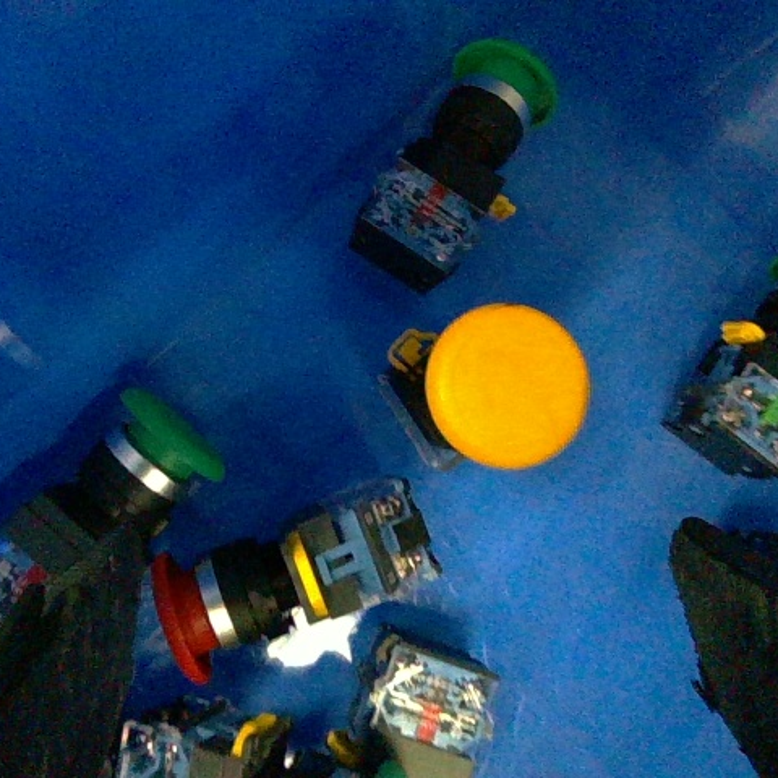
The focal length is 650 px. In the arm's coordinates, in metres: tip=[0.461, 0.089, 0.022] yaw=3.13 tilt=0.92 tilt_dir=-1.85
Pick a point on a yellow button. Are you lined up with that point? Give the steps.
Yellow button: at (506, 384)
Where the gripper would land, going straight down: (259, 578)
Error right in the picture ≈ 0.038 m
Error up in the picture ≈ 0.038 m
Picture right, in the arm's axes = (cos(yaw), sin(yaw)) = (cos(3.13), sin(3.13)) = (-1.000, 0.012)
Picture up, in the arm's axes = (-sin(yaw), cos(yaw)) = (-0.012, -1.000)
Move = error right × picture right + error up × picture up = 0.038 × (-1.000, 0.012) + 0.038 × (-0.012, -1.000) = (-0.038, -0.038) m
Target = tip + move = (0.461, 0.089) + (-0.038, -0.038) = (0.423, 0.051) m
Distance to move = √((-0.038)² + (-0.038)²) = 0.054 m
Lined up (within 0.02 m)? 0.054 ≥ 0.02, so no
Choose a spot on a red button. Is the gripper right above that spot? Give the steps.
Red button: at (242, 597)
Where the gripper would land, going straight down: (259, 578)
Error right in the picture ≈ -0.004 m
Error up in the picture ≈ -0.005 m
Picture right, in the arm's axes = (cos(yaw), sin(yaw)) = (cos(3.13), sin(3.13)) = (-1.000, 0.012)
Picture up, in the arm's axes = (-sin(yaw), cos(yaw)) = (-0.012, -1.000)
Move = error right × picture right + error up × picture up = -0.004 × (-1.000, 0.012) + (-0.005) × (-0.012, -1.000) = (0.004, 0.005) m
Target = tip + move = (0.461, 0.089) + (0.004, 0.005) = (0.465, 0.094) m
Distance to move = √(0.004² + 0.005²) = 0.006 m
Lined up (within 0.02 m)? 0.006 < 0.02, so yes
